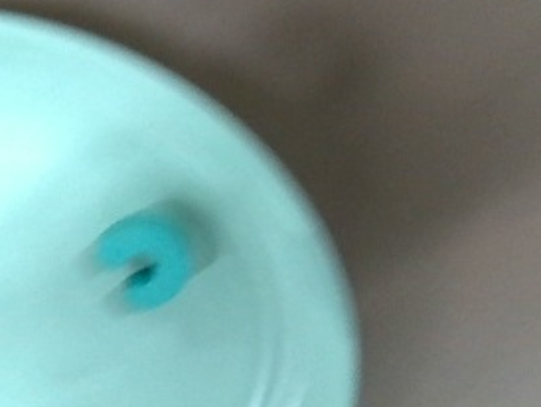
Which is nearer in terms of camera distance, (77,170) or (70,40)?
(70,40)

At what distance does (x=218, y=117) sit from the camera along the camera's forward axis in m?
0.16

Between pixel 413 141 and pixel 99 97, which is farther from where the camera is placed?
pixel 413 141

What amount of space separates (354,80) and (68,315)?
100 millimetres

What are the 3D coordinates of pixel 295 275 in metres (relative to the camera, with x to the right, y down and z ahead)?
(0.006, 0.018, 0.196)

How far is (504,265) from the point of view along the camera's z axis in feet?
0.73

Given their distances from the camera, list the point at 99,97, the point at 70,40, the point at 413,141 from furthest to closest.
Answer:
the point at 413,141 > the point at 99,97 > the point at 70,40

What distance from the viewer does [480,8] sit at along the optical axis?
0.19 metres

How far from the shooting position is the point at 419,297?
0.736ft

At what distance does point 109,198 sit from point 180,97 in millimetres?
45

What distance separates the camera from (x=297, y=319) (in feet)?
0.67

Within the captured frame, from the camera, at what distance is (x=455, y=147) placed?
0.678 ft

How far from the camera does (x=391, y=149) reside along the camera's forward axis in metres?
0.20

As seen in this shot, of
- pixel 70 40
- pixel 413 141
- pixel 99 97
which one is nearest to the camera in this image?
pixel 70 40

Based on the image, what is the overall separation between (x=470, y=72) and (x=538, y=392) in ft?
0.35

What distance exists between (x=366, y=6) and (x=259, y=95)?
0.110ft

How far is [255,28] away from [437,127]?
55 mm

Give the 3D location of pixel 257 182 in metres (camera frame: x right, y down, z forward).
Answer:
(-0.003, -0.005, 0.180)

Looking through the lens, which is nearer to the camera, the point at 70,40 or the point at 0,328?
the point at 70,40

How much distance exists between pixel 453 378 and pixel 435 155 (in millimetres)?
73

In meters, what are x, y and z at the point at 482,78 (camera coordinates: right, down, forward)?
(0.053, -0.032, 0.200)

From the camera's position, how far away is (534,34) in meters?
0.20

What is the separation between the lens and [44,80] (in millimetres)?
175
